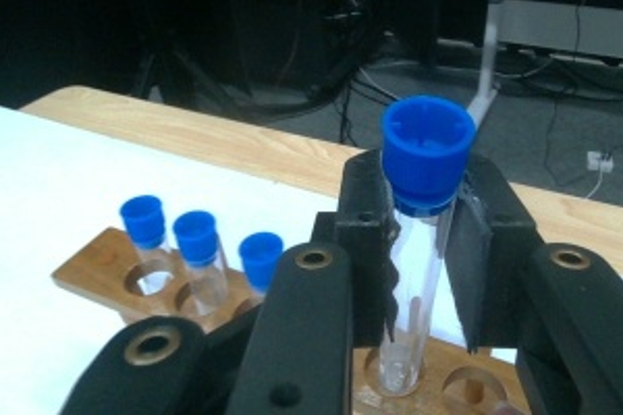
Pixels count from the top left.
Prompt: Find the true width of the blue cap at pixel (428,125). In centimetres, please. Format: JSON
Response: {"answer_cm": 1.2}

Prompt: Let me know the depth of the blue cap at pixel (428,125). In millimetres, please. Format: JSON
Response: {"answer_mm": 70}

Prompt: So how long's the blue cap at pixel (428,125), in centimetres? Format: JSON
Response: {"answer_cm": 1.9}

